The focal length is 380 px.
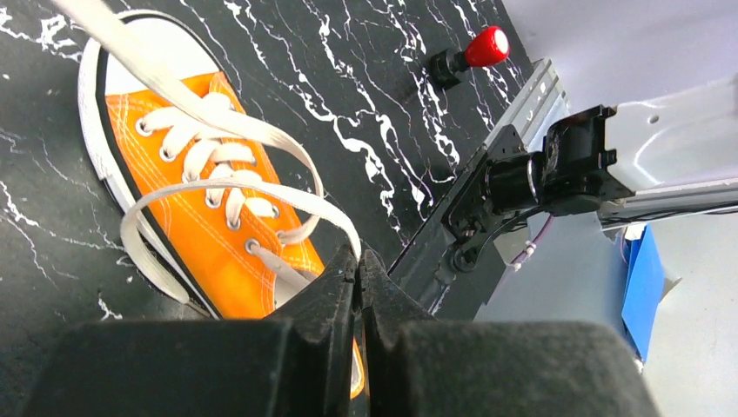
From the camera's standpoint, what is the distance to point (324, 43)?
326 mm

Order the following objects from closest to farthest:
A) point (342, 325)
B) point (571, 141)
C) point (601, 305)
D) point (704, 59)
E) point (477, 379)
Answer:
point (477, 379) → point (342, 325) → point (571, 141) → point (704, 59) → point (601, 305)

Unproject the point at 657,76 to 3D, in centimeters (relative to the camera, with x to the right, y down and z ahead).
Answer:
(42.6, -19.7, 53.6)

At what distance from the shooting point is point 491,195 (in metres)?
0.43

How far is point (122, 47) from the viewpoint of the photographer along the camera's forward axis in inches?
5.24

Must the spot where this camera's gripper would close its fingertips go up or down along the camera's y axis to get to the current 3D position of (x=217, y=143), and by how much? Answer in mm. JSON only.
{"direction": "up", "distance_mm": 55}

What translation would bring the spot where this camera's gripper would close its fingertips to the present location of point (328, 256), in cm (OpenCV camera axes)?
(-2.5, 1.8, 15.3)

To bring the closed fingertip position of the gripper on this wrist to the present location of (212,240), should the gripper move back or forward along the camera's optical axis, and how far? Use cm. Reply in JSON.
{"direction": "forward", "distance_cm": 5.5}

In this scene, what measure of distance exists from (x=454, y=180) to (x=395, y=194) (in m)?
0.09

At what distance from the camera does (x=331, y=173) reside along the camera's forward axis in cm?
31.5

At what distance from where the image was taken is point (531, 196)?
395 millimetres

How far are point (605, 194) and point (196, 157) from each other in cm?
34.0

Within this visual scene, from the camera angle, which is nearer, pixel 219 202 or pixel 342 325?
pixel 342 325

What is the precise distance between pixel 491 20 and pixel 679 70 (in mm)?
273

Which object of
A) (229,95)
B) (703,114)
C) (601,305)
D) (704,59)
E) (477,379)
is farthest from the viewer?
(601,305)

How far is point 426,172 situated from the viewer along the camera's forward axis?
1.278 feet

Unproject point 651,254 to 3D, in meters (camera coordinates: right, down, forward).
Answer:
(0.583, 0.085, 0.749)

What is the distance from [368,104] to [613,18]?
0.41m

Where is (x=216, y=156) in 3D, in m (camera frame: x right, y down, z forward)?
(-0.080, -0.030, 0.205)

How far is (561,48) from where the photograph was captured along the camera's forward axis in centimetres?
57.3

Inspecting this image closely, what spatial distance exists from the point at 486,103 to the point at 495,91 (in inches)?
1.33

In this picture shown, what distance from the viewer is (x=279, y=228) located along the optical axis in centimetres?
21.1

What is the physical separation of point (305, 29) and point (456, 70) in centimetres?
17.4

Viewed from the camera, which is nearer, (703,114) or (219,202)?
(219,202)

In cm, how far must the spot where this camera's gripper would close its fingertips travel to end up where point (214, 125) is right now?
7.8

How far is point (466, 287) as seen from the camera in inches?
15.91

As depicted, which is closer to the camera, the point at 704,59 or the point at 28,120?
the point at 28,120
